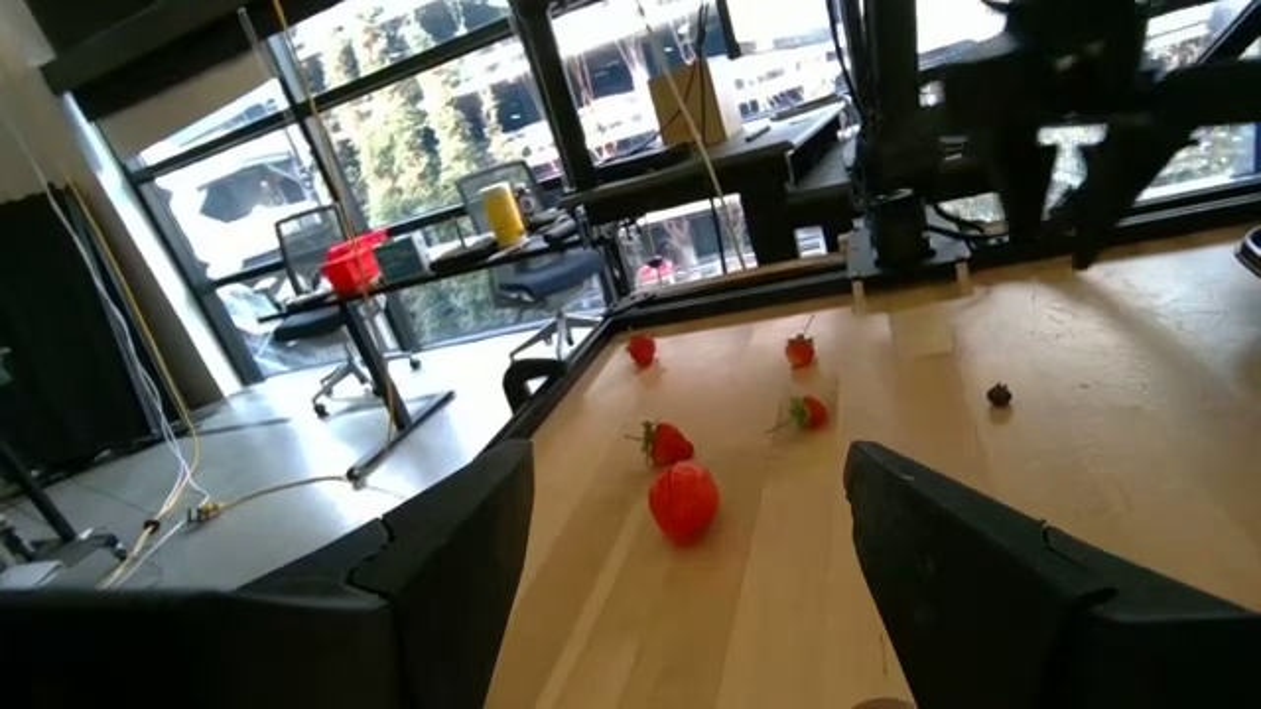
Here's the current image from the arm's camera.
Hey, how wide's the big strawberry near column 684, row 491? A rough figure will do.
approximately 5cm
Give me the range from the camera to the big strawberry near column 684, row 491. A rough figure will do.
approximately 40cm
